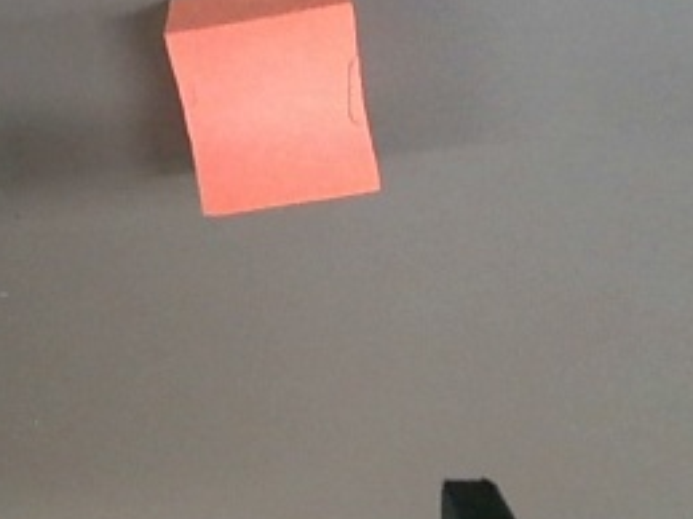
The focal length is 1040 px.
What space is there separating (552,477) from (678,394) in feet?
0.20

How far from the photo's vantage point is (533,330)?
43.1 centimetres

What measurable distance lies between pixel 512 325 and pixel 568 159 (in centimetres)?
7.2

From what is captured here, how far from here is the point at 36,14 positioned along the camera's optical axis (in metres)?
0.36

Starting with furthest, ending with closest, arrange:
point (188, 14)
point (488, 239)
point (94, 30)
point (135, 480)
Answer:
point (135, 480) > point (488, 239) > point (94, 30) > point (188, 14)

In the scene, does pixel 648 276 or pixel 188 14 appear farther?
pixel 648 276

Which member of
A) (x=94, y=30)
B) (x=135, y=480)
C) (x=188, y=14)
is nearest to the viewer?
(x=188, y=14)

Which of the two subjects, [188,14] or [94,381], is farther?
[94,381]

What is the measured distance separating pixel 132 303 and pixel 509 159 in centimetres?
15.7

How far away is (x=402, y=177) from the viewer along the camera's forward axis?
398 mm

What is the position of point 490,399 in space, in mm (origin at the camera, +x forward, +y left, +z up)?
(444, -57, -56)

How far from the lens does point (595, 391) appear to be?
44.6 cm

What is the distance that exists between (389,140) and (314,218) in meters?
0.04

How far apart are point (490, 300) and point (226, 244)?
0.350ft

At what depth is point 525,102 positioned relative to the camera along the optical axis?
389 mm

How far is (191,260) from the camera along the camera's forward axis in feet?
1.33

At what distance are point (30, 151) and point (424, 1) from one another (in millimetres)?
156

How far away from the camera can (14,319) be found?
1.344 ft

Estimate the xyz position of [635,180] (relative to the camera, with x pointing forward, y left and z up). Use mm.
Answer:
(407, -108, 31)

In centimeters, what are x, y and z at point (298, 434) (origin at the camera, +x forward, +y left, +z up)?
(44.4, 2.1, -7.2)

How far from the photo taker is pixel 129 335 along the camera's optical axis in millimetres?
417

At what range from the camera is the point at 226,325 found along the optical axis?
16.49 inches
